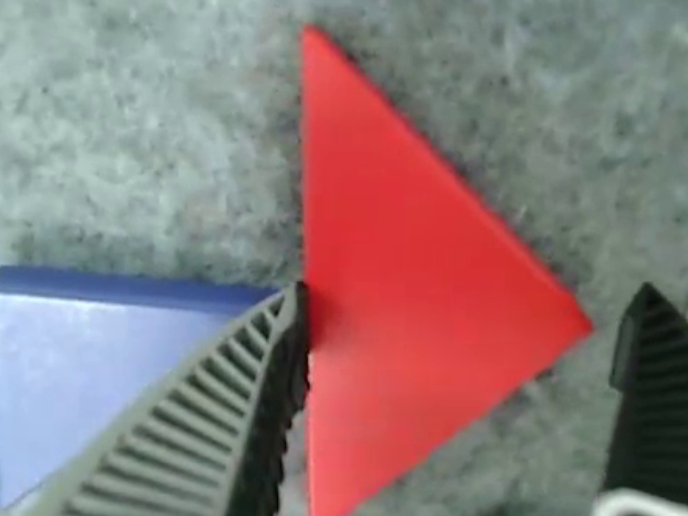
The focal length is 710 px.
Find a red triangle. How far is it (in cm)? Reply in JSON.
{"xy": [435, 313], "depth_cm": 12.9}
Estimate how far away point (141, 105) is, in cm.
12.8
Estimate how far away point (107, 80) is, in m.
0.126
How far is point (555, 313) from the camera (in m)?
0.129
